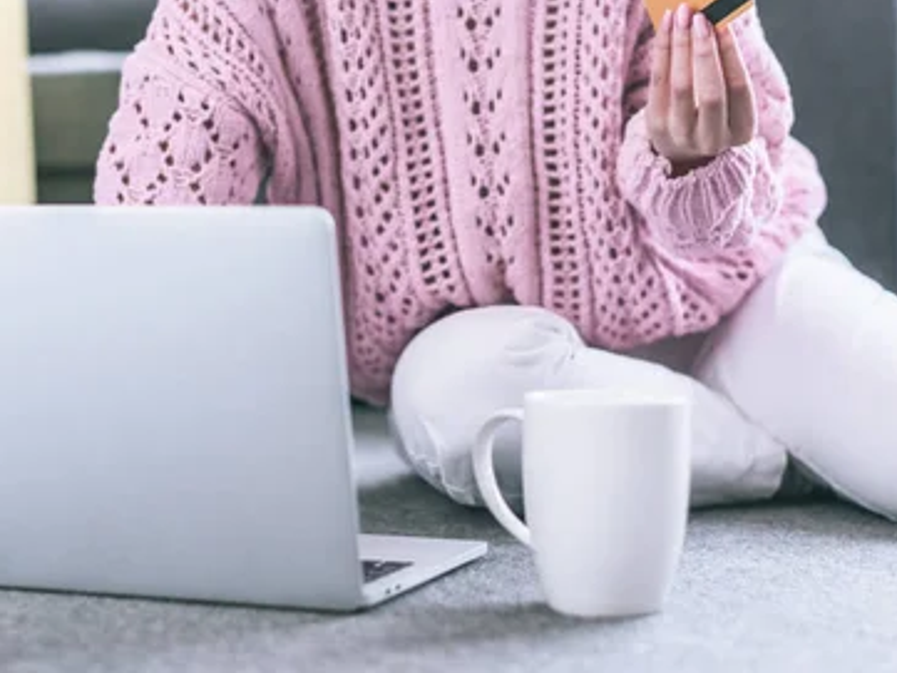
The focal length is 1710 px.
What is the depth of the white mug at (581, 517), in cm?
79.4
